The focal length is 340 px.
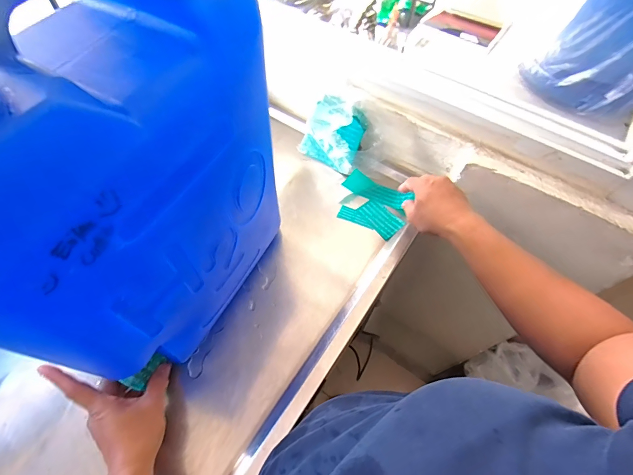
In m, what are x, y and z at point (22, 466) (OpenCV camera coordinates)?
(-0.354, 0.276, 0.408)

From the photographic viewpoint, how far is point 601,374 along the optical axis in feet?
0.97

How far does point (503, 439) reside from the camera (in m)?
0.19

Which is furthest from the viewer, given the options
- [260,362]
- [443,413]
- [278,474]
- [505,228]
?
[505,228]

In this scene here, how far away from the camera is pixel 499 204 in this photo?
56.2cm

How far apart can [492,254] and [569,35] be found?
1.728 feet

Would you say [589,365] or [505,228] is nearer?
[589,365]

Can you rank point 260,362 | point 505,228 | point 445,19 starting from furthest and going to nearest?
point 445,19
point 505,228
point 260,362

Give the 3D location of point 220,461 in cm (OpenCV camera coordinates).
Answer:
(-11.9, 27.7, 41.9)

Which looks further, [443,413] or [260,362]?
[260,362]

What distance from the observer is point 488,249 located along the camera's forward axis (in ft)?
1.34

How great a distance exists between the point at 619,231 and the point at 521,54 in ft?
1.55

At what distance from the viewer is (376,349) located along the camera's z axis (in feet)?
4.51

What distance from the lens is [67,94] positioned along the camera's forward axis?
19.2 cm

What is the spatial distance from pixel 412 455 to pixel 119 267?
23.0cm

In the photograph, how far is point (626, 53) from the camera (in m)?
0.59

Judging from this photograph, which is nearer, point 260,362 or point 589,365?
point 589,365

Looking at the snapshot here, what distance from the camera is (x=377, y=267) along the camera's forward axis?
54.4 cm

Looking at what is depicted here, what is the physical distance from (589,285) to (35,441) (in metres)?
0.83

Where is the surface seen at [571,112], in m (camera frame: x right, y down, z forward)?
(0.524, -0.256, 0.694)

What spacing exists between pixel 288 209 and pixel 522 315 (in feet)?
1.27

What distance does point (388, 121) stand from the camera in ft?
1.88

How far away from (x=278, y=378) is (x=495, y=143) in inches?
18.82
